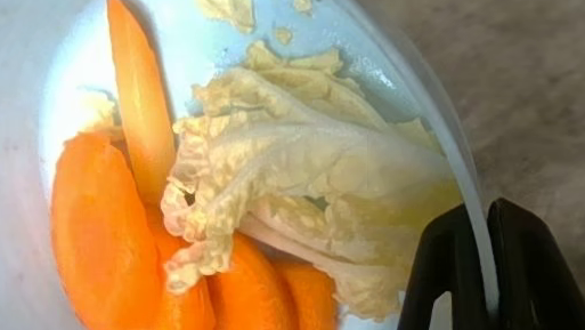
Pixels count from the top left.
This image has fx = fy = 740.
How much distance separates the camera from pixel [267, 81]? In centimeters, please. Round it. 14 centimeters.
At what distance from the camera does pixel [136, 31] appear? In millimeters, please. 149 millimeters.
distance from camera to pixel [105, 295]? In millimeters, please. 146 millimeters.
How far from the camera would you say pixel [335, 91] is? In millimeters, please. 140 millimeters.
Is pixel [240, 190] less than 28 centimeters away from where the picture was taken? Yes.
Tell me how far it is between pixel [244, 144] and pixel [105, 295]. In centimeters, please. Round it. 4 centimeters.
